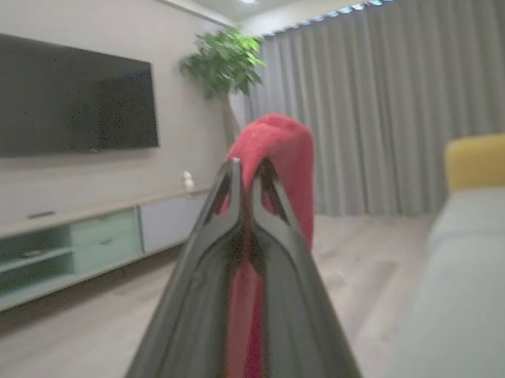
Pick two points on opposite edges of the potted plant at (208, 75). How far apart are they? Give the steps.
True size ≈ 70.3 cm
Edge pixels: (180, 62), (248, 93)
Apparent size = √((248 - 180)² + (93 - 62)²) = 75 px
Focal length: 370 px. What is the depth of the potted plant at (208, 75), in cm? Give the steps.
Depth = focal length · true size / apparent size = 370 · 70.3 / 75 = 346.8 cm
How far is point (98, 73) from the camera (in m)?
2.612
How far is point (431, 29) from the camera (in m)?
3.295
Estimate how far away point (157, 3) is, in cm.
333.4
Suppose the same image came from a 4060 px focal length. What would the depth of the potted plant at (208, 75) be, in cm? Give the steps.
Depth = focal length · true size / apparent size = 4060 · 70.3 / 75 = 3805.6 cm
